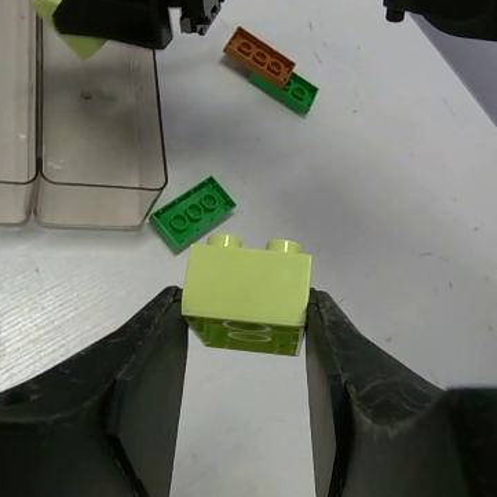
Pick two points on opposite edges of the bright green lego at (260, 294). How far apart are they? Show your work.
Real size: about 3.1 cm
Opposite edges: (184, 286), (308, 300)
Apparent size = sqrt((308 - 184)^2 + (300 - 286)^2) = 125 px
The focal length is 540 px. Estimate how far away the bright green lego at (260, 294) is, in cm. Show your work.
Distance from the camera = focal length * real size / apparent size = 540 * 3.1 / 125 = 13.4 cm
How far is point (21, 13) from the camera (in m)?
0.427
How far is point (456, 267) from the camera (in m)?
0.525
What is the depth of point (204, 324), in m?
0.141
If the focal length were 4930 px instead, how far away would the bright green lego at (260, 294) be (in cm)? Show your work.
Distance from the camera = focal length * real size / apparent size = 4930 * 3.1 / 125 = 122.3 cm
